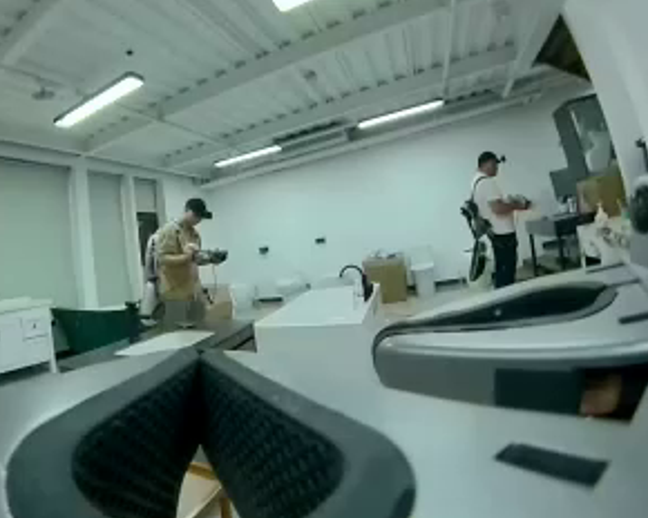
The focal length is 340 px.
Am I right that pixel (284, 63) is closer to the camera than pixel (68, 210), or not?
Answer:
Yes
Which object, pixel (25, 126) or pixel (177, 195), has more distance to the camera?
Answer:
Pixel (177, 195)
Between pixel (369, 235) and pixel (452, 77), which is further from where the shot was taken?
Answer:
Pixel (369, 235)
What's the z-distance of pixel (54, 112) from the camera?
Answer:
2.54 metres
Next, the distance between pixel (177, 195) and pixel (68, 210).
Answer:
1.88 metres
Pixel (369, 235) is how far from pixel (284, 63)?
Answer:
3.45 metres
What is the true 3D distance from pixel (25, 126) to pixel (54, 112)?
Answer:
0.51 metres
